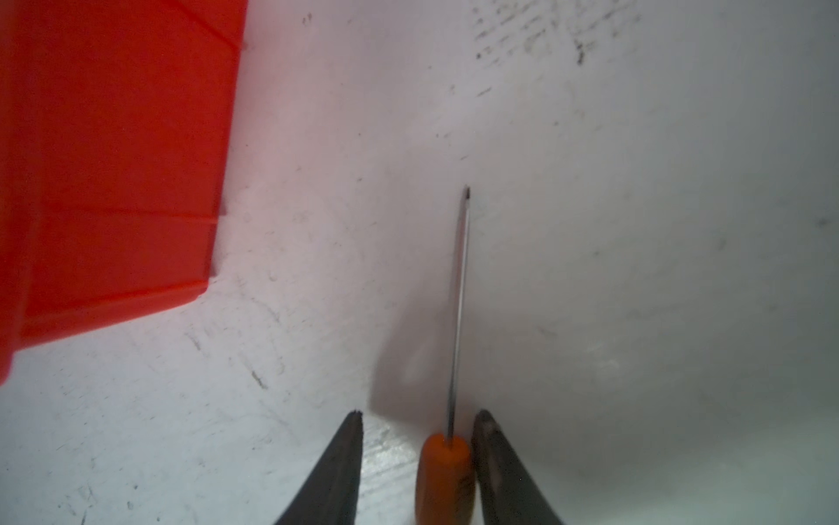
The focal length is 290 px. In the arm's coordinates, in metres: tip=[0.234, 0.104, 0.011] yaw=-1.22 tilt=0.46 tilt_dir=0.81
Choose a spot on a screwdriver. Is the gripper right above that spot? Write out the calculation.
Screwdriver: pixel (444, 502)
Where the gripper would land: (419, 423)
Gap right in the picture ≈ 0.010 m
Gap up in the picture ≈ -0.012 m
Picture right, in the arm's axes = (cos(yaw), sin(yaw)) = (cos(-1.22), sin(-1.22)) = (0.344, -0.939)
Picture up, in the arm's axes = (-sin(yaw), cos(yaw)) = (0.939, 0.344)
Move = gap right * picture right + gap up * picture up = 0.010 * (0.344, -0.939) + (-0.012) * (0.939, 0.344) = (-0.008, -0.014) m
Goal = tip + move = (0.234, 0.104) + (-0.008, -0.014) = (0.226, 0.090) m
Distance to move = sqrt((-0.008)^2 + (-0.014)^2) = 0.016 m
Lined up (within 0.02 m)? 0.016 < 0.02, so yes
